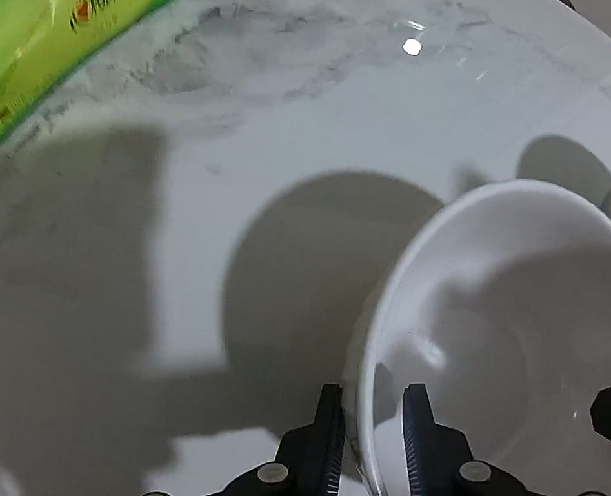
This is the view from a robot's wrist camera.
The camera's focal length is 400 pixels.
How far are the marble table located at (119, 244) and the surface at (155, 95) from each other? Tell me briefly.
About 6.9 cm, straight-line.

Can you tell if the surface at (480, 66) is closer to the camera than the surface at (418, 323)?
No.

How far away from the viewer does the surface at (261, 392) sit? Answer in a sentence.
The surface at (261, 392) sits about 13.1 cm away.

